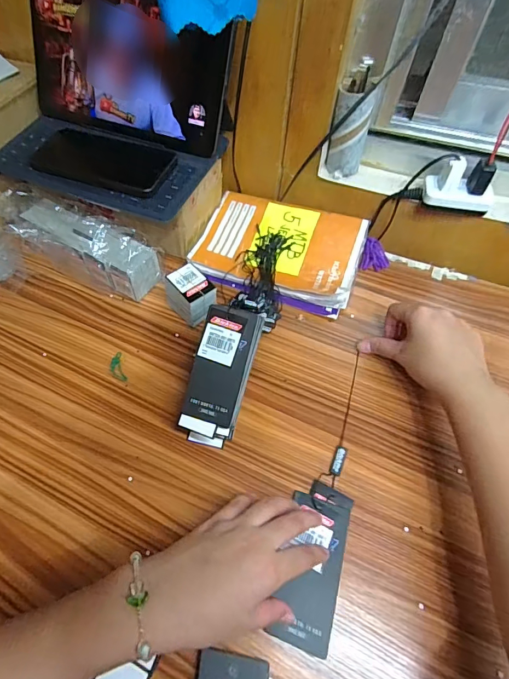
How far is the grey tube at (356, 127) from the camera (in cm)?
48.2
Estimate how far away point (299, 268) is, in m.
0.515
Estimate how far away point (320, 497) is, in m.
0.366
